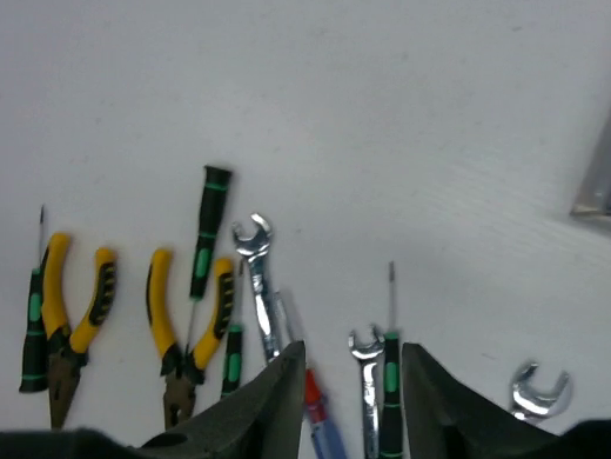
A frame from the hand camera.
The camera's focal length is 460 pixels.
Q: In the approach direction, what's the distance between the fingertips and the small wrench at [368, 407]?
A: 7 cm along the approach axis.
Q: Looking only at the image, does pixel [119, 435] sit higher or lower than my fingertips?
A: Pixel [119, 435] is lower in the image.
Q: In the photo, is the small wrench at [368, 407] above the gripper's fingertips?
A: No.
